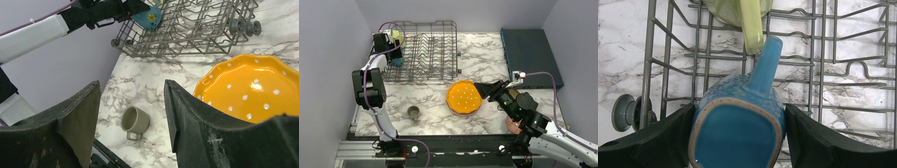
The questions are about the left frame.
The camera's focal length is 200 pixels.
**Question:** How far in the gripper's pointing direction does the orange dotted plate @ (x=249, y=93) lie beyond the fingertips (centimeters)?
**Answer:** Roughly 7.9cm ahead of the tips.

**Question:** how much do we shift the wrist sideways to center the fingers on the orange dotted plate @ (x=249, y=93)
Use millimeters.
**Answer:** Just about 182mm right.

